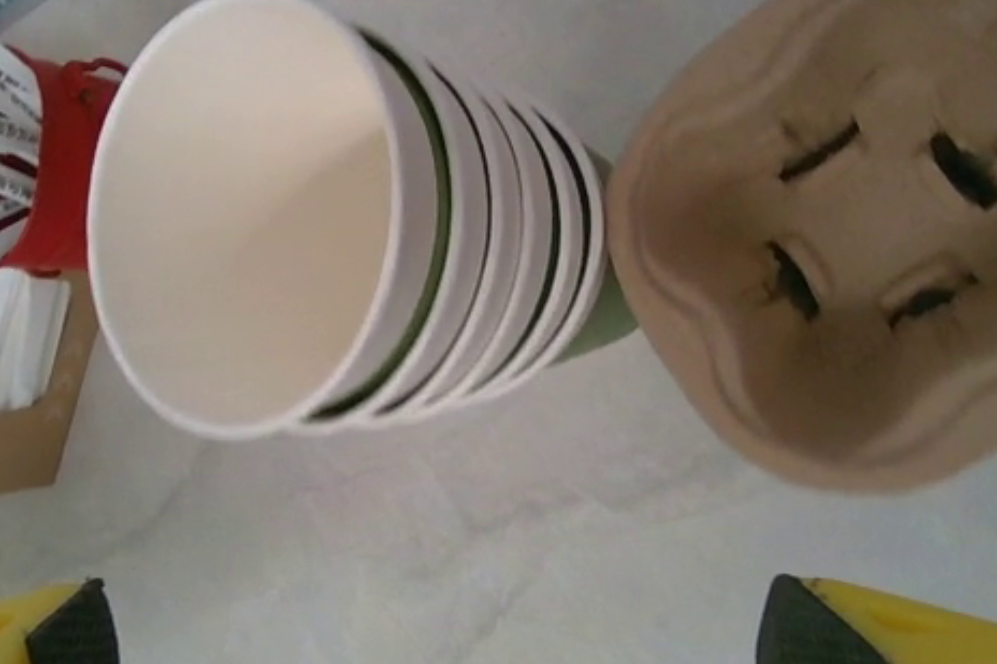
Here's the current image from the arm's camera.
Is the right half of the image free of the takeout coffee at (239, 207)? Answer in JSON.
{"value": "yes"}
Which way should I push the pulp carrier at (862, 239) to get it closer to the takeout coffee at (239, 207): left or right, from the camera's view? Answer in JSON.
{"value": "left"}
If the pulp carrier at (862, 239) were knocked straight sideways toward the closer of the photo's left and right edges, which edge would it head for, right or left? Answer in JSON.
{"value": "right"}
